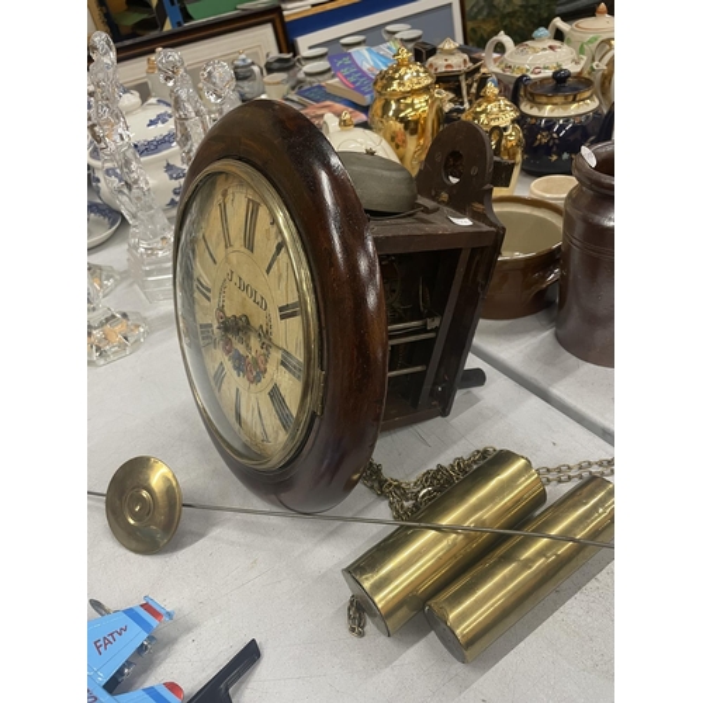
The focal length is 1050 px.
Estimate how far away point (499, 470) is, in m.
0.802
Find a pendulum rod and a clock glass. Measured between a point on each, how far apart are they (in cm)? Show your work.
Pendulum rod: pixel (383, 520), depth ≈ 77.3 cm
Clock glass: pixel (248, 314), depth ≈ 76.9 cm
Difference across the image ≈ 18.1 cm
Depth difference = 77.3 - 76.9 = 0.4 cm
Straight-line distance = sqrt(difference across the image^2 + depth difference^2) = sqrt(18.1^2 + 0.4^2) = 18.1 cm
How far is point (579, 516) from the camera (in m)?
0.772
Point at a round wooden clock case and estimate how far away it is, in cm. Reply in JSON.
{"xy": [281, 308], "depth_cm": 72.3}
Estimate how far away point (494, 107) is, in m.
1.108
